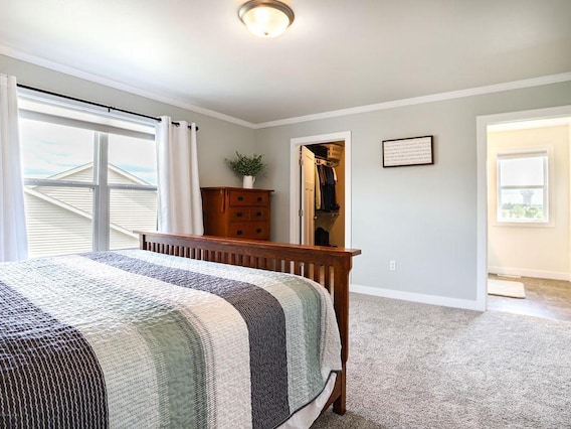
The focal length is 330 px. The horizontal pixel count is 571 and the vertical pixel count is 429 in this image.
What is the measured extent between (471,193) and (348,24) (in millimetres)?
2254

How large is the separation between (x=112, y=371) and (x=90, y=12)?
7.36 ft

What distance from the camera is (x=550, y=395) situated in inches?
74.0

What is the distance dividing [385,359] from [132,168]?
2985mm

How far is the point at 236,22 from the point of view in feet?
7.27

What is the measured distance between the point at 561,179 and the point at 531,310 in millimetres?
2589

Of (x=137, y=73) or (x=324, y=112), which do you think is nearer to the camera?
(x=137, y=73)

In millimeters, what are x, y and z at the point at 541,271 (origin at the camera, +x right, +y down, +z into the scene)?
(3874, 861, 5100)

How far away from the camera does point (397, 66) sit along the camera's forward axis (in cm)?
292

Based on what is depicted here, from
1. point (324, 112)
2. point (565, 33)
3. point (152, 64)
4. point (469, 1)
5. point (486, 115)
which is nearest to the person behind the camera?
point (469, 1)

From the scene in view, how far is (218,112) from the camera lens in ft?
14.2

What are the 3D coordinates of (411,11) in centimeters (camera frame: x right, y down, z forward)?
(78, -126, 208)

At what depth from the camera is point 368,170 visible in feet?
13.6

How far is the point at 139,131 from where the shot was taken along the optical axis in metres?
3.55

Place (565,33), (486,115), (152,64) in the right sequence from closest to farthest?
(565,33) < (152,64) < (486,115)

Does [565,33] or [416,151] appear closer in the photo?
[565,33]

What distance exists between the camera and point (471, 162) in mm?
3507

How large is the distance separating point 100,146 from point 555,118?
14.3 ft

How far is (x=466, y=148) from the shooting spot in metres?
3.54

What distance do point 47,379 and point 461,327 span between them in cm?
309

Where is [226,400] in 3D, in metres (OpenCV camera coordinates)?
(-0.18, 0.57, 1.02)

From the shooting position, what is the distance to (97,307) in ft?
3.59

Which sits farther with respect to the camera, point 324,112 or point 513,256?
point 513,256
